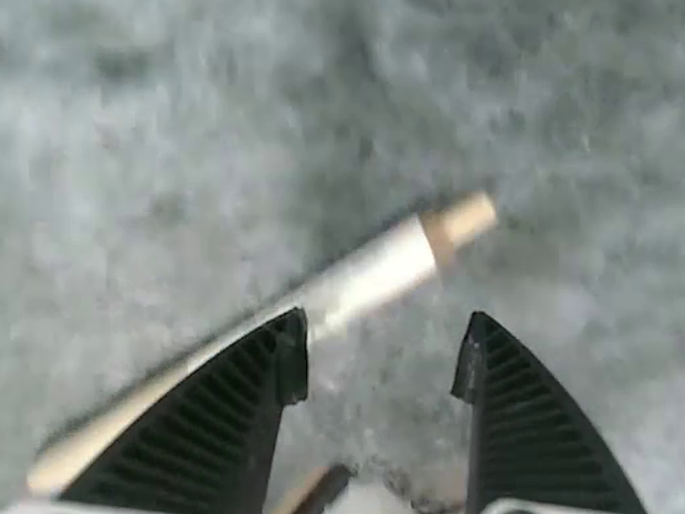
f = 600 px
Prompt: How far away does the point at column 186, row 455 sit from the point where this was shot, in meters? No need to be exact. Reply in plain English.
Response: The range from the camera to the point at column 186, row 455 is 0.09 m.

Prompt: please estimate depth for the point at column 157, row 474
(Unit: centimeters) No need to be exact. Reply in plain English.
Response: From where the picture was taken, the point at column 157, row 474 is about 9 cm away.

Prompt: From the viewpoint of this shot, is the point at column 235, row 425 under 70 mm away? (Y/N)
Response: N

